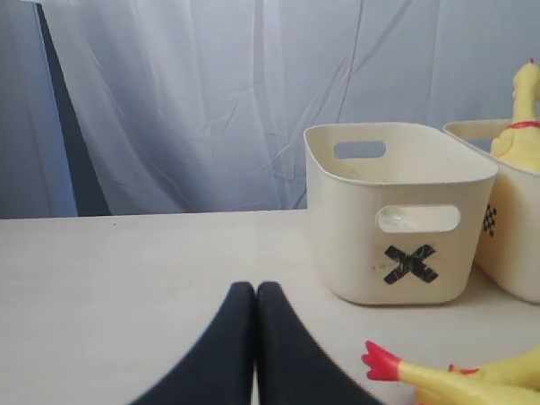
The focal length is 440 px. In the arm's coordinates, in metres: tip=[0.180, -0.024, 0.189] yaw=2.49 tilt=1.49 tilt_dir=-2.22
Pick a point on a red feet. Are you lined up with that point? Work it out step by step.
Red feet: at (383, 363)
Where the gripper would land if lowered straight down: below the image
Error right in the image: about 0.094 m
Error up in the image: about 0.146 m
Image right, in the arm's axes = (cos(yaw), sin(yaw)) = (cos(2.49), sin(2.49)) = (-0.795, 0.606)
Image up, in the arm's axes = (-sin(yaw), cos(yaw)) = (-0.606, -0.795)
Move = error right * image right + error up * image up = 0.094 * (-0.795, 0.606) + 0.146 * (-0.606, -0.795) = (-0.163, -0.059) m
Goal = tip + move = (0.180, -0.024) + (-0.163, -0.059) = (0.017, -0.083) m
Distance to move = sqrt((-0.163)^2 + (-0.059)^2) = 0.173 m
Lined up (within 0.02 m)? 0.173 >= 0.02, so no
